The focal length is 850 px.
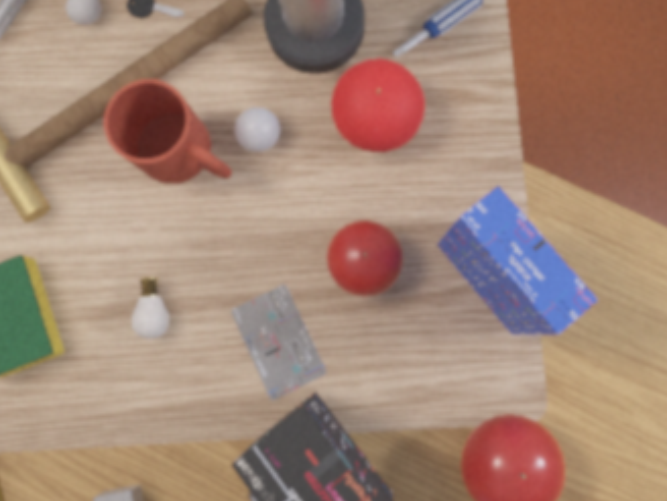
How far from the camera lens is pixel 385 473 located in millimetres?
736

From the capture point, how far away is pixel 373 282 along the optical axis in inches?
27.53

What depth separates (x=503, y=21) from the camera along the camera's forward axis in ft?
2.532

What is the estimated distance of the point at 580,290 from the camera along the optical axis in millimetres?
570

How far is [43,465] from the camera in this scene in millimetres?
747

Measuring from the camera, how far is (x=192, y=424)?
0.745 meters

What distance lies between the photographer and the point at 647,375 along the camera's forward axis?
0.737m

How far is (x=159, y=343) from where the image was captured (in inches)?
29.65

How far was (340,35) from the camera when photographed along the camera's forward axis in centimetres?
73.9
